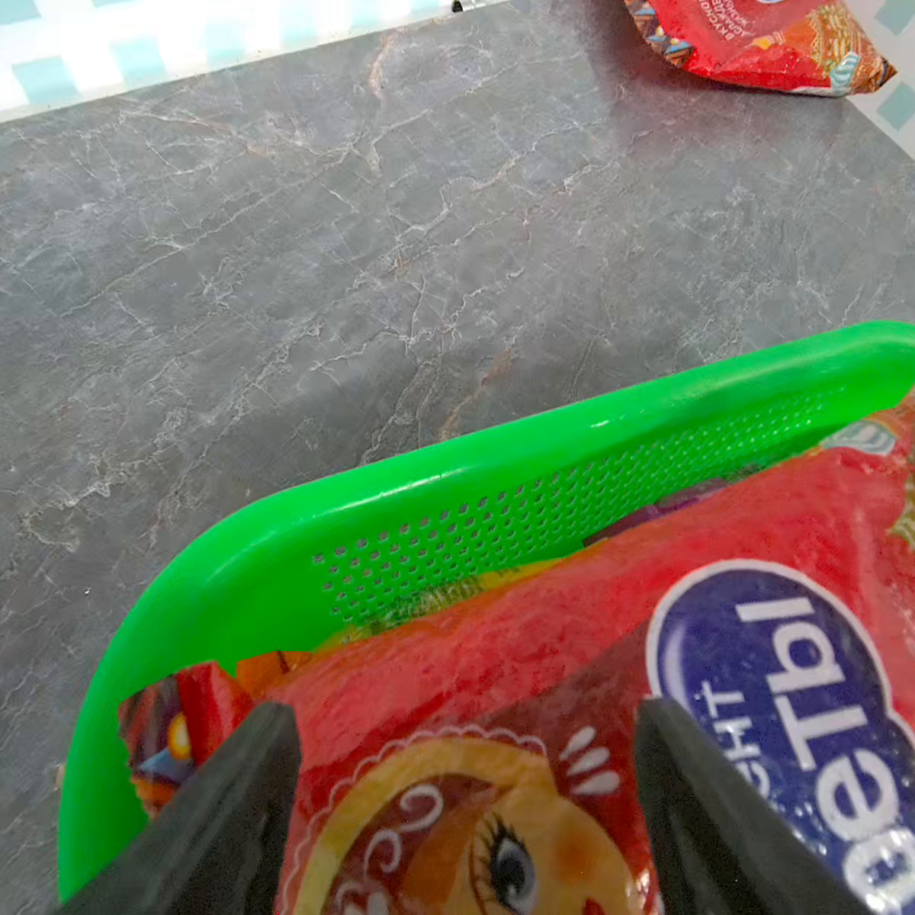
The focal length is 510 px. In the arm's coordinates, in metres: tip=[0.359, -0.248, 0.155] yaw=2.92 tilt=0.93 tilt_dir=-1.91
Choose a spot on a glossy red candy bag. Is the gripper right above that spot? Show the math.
Glossy red candy bag: pixel (804, 605)
Where the gripper would land: (446, 731)
Error right in the picture ≈ 0.086 m
Error up in the picture ≈ 0.024 m
Picture right, in the arm's axes = (cos(yaw), sin(yaw)) = (cos(2.92), sin(2.92)) = (-0.976, 0.220)
Picture up, in the arm's axes = (-sin(yaw), cos(yaw)) = (-0.220, -0.976)
Move = error right × picture right + error up × picture up = 0.086 × (-0.976, 0.220) + 0.024 × (-0.220, -0.976) = (-0.089, -0.005) m
Target = tip + move = (0.359, -0.248) + (-0.089, -0.005) = (0.270, -0.253) m
Distance to move = √((-0.089)² + (-0.005)²) = 0.089 m
Lined up (within 0.02 m)? 0.089 ≥ 0.02, so no
